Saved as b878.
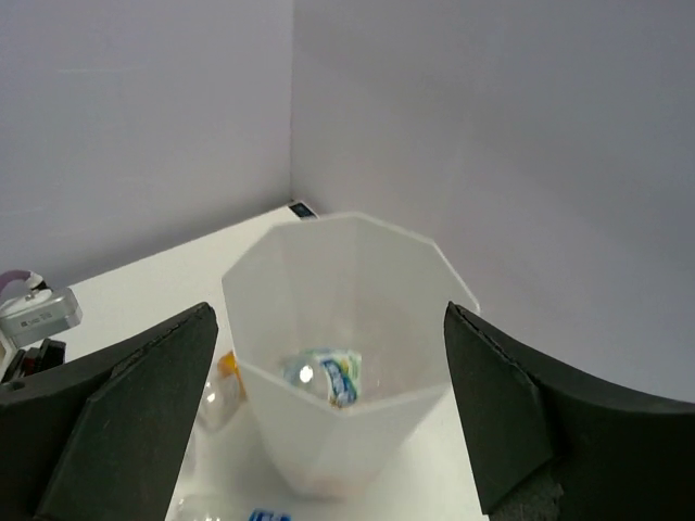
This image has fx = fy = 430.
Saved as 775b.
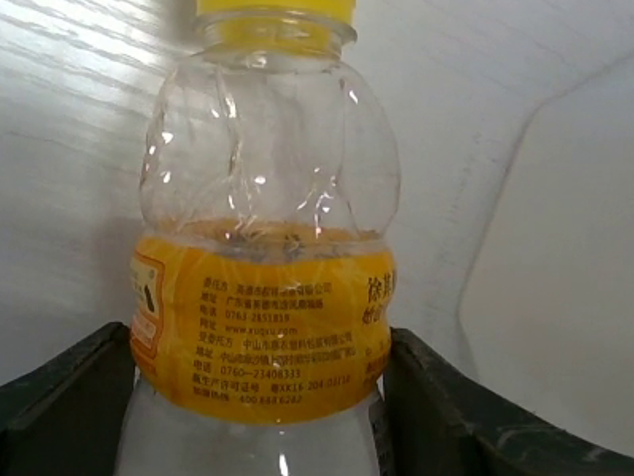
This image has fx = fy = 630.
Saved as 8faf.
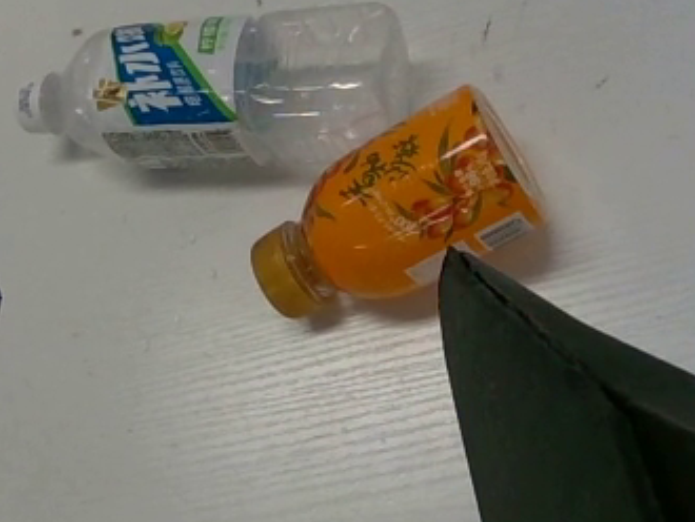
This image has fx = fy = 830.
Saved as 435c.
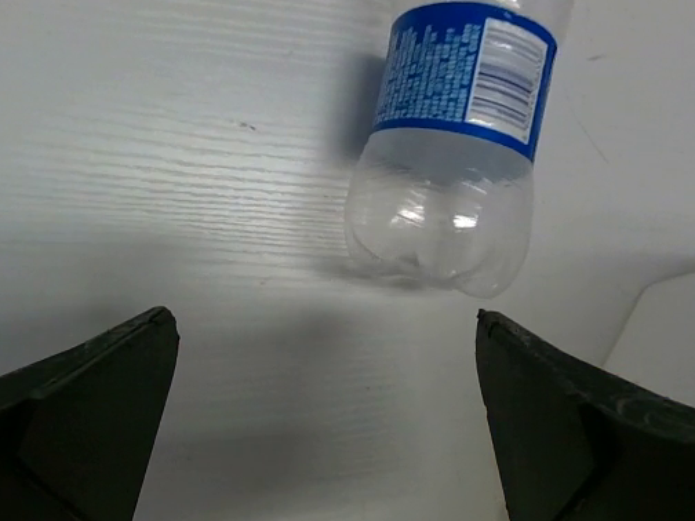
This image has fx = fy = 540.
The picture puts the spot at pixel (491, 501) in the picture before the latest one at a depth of one hundred twenty-five millimetres.
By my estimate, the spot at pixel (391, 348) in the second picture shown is one hundred thirty-seven millimetres from the camera.
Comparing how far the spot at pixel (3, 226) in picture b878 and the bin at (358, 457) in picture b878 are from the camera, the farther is the spot at pixel (3, 226) in picture b878.
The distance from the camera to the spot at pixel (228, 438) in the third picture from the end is one hundred ten millimetres.
